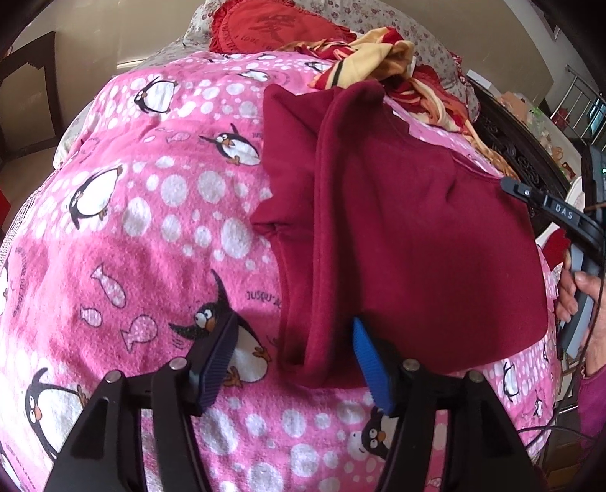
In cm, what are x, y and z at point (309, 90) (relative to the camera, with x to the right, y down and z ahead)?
(0.9, -17.9, 22.6)

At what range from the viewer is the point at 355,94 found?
5.92 inches

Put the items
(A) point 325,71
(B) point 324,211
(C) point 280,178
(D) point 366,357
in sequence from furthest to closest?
(A) point 325,71 → (C) point 280,178 → (B) point 324,211 → (D) point 366,357

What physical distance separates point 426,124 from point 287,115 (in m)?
0.33

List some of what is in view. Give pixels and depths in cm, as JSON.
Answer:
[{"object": "dark red garment", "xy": [410, 226], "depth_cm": 15.0}, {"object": "pink penguin blanket", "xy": [150, 226], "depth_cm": 11.0}]

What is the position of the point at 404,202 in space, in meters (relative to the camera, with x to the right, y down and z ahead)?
(0.075, -0.032, 0.161)

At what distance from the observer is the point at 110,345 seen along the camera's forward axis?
0.07m

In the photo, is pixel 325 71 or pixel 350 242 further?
pixel 325 71

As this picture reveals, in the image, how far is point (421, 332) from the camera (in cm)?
12.1

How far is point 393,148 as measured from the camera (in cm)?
17.9

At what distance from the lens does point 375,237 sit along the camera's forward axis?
13.6 cm

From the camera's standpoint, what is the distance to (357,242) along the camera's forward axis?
0.13m

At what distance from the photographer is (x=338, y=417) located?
0.10m

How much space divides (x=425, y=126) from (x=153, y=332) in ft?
1.43

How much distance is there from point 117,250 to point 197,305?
54mm

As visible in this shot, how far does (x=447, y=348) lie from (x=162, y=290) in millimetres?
171

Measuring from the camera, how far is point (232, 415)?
0.288 ft

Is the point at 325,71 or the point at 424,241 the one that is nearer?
the point at 424,241
